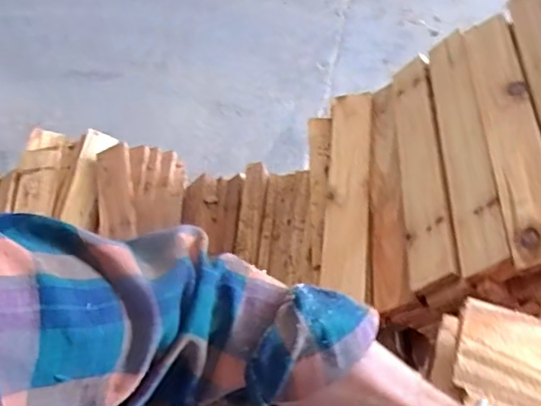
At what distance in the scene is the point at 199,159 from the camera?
85.73 inches

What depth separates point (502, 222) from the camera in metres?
0.744

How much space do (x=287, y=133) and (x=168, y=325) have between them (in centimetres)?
188.9

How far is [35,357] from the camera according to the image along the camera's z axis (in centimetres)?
24.5

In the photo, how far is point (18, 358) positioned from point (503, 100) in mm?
791

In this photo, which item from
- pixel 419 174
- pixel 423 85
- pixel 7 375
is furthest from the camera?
pixel 423 85

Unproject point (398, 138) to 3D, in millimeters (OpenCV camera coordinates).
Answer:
(224, -113, 1015)

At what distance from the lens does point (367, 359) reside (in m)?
0.323

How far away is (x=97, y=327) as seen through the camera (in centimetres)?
26.6

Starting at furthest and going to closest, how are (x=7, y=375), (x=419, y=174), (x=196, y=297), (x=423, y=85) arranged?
(x=423, y=85) > (x=419, y=174) > (x=196, y=297) > (x=7, y=375)

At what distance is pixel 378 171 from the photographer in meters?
0.992

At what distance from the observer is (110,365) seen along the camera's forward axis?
0.278 metres

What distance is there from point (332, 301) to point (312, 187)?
2.425 feet

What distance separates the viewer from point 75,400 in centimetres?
27.2

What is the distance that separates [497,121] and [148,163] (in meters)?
0.709

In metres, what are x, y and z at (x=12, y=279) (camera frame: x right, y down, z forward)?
(-0.110, 0.033, 0.245)

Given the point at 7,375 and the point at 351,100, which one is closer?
the point at 7,375

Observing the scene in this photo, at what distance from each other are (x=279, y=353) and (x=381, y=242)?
0.631m

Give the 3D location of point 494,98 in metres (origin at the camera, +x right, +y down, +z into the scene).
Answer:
(0.334, -0.156, 0.866)

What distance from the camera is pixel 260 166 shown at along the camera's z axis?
122.5 centimetres

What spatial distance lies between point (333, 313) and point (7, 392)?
0.169 meters

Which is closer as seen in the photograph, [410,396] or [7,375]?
[7,375]

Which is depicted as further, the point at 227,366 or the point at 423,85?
the point at 423,85
